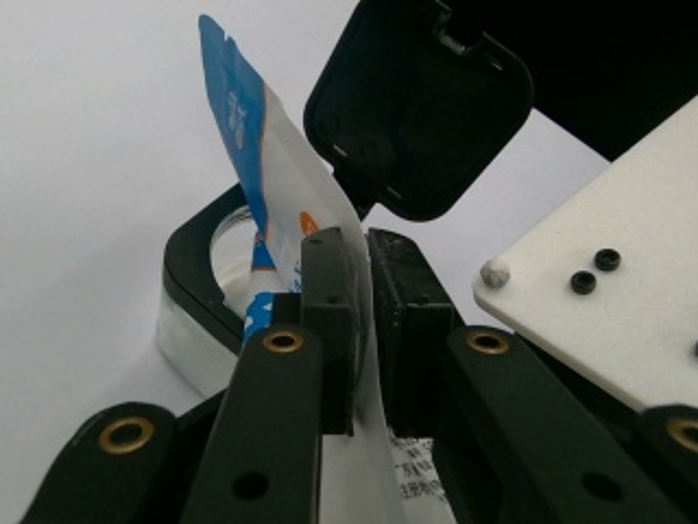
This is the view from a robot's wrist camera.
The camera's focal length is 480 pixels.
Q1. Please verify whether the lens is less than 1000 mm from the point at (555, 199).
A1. yes

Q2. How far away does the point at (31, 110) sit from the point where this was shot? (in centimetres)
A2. It's roughly 26.6 cm from the lens.

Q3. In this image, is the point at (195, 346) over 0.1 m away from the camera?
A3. yes

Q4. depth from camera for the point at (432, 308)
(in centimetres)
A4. About 8.3 cm from the camera.

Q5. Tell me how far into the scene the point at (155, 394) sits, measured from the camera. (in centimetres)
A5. 21.2 cm, roughly.

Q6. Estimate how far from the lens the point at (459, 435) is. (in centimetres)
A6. Around 7.5 cm.

